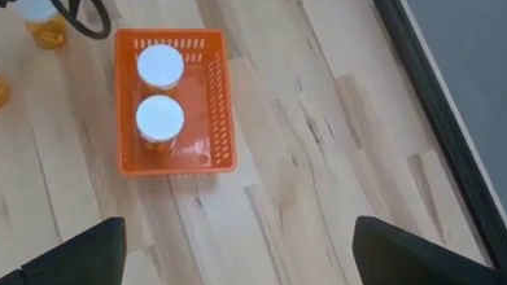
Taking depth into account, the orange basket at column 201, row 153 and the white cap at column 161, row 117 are 82 mm apart.
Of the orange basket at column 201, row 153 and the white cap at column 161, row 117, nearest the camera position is the white cap.
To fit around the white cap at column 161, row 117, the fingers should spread 44 mm.
